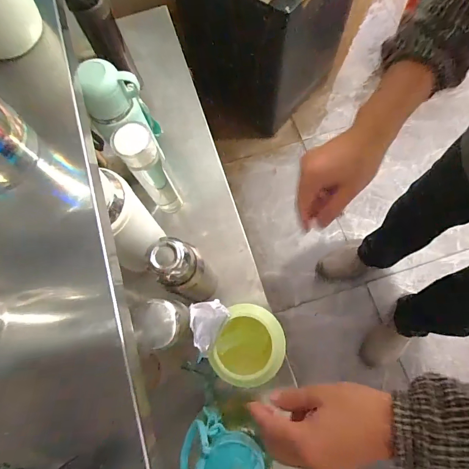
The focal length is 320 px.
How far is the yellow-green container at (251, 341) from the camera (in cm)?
45.6
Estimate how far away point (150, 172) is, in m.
0.522
